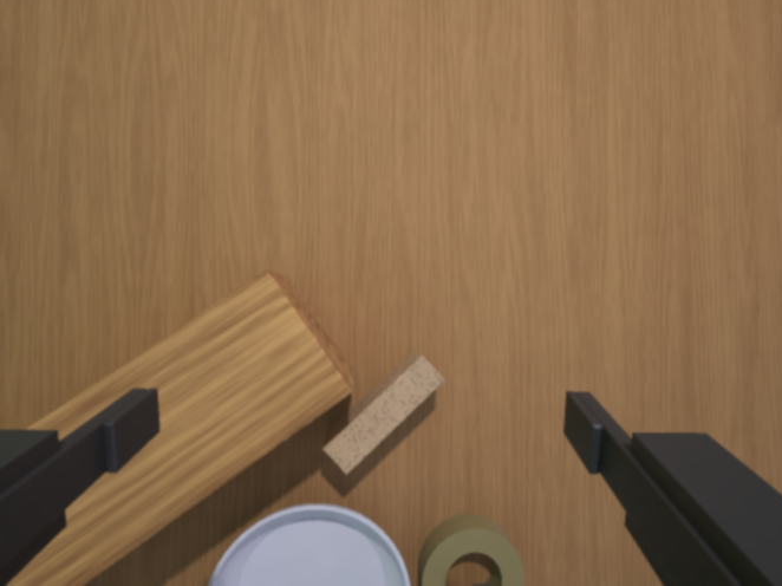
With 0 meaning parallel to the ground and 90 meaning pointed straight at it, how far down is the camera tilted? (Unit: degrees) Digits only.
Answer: 86
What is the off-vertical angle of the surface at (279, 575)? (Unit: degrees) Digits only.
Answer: 90
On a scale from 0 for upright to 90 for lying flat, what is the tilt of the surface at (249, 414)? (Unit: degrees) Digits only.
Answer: 90
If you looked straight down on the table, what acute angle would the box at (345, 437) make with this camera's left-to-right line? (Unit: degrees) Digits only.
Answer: 42
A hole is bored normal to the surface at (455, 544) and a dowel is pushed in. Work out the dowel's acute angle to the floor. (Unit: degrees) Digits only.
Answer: 90
